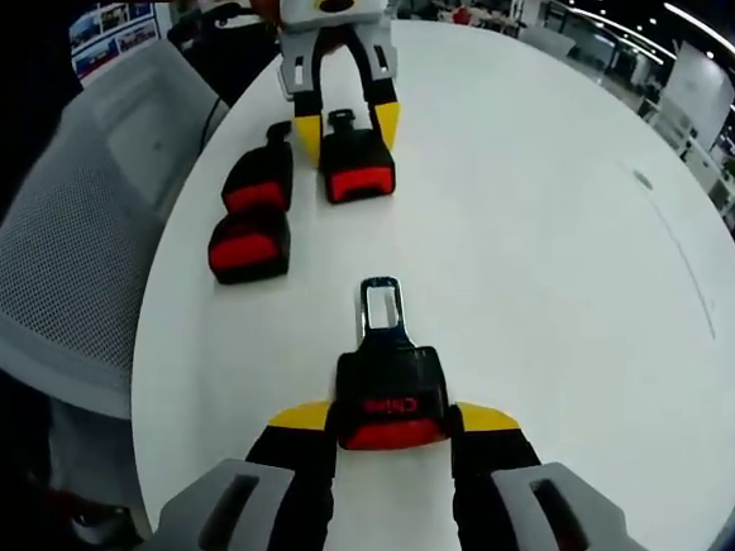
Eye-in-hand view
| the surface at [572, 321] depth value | 14.2 centimeters. |
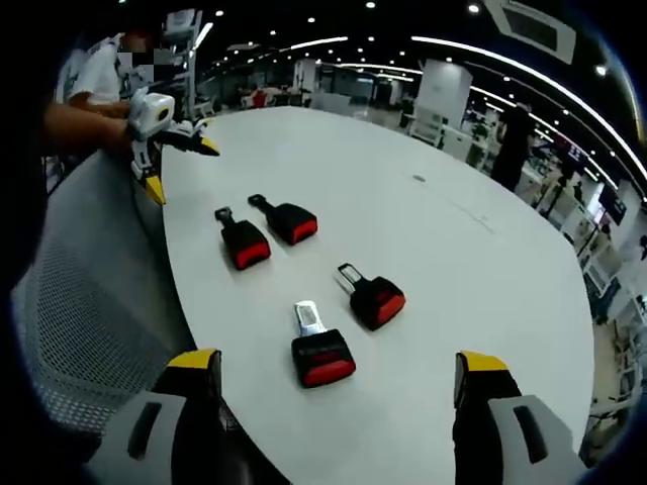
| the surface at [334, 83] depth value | 419.5 centimeters. |
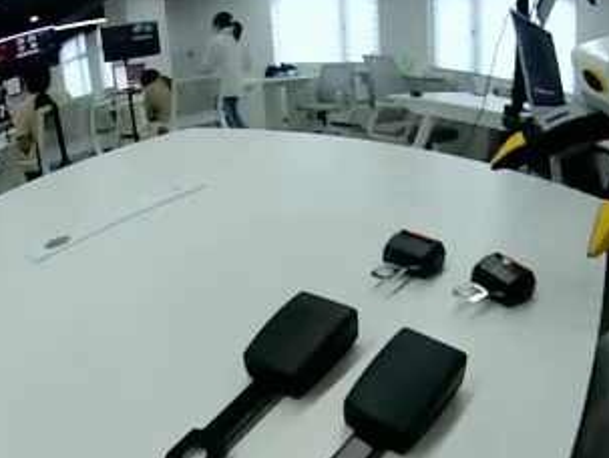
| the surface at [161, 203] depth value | 54.2 centimeters. |
